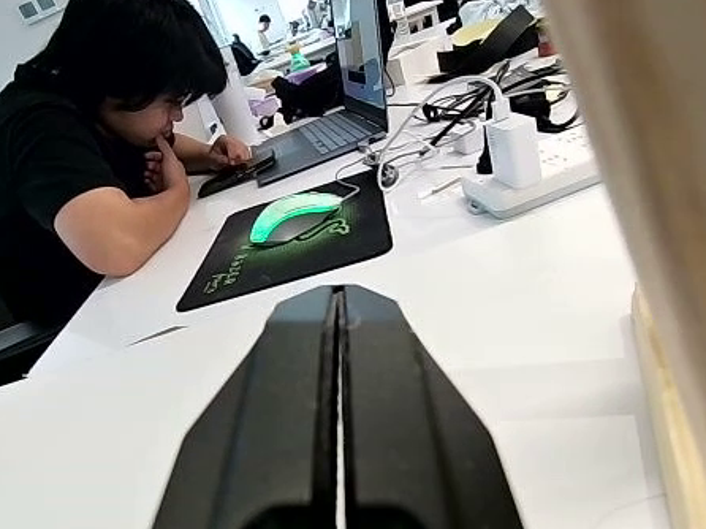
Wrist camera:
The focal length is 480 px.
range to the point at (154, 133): 0.83 meters
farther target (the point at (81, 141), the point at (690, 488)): the point at (81, 141)
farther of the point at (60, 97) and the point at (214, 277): the point at (60, 97)
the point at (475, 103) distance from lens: 0.75 meters
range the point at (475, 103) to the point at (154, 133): 0.54 meters
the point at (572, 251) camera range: 0.38 meters
